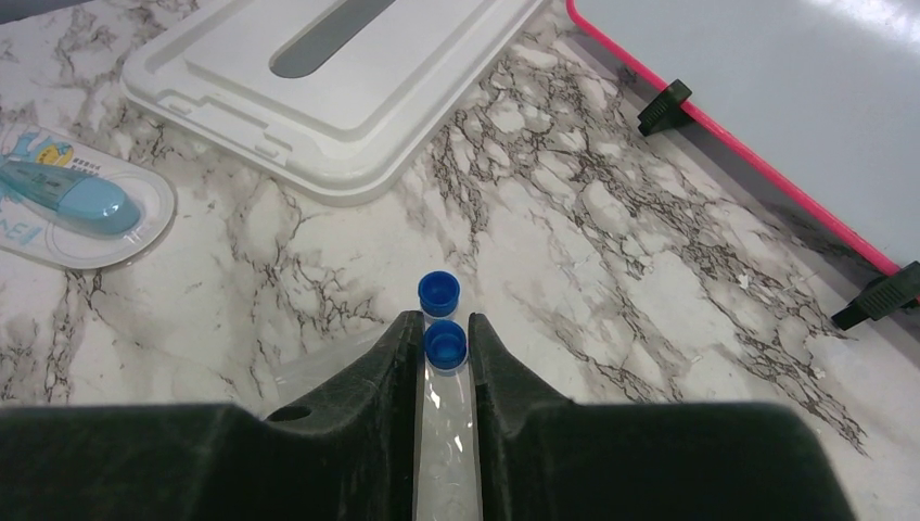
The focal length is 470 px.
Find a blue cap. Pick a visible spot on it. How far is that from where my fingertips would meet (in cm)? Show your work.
Where the fingertips would meet: at (446, 323), depth ≈ 14.9 cm
Blue cap: at (438, 287), depth ≈ 14.2 cm
Ahead = object depth − fingertip depth = 14.2 − 14.9 = -0.7 cm
Right of the fingertips ≈ -0.2 cm
Down from the fingertips ≈ -1.2 cm
Straight-line distance = √(ahead² + right² + down²) = √((-0.7)² + (-0.2)² + (-1.2)²) = 1.4 cm
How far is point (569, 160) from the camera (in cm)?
29.6
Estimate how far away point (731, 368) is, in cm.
22.7
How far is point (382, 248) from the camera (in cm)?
26.1
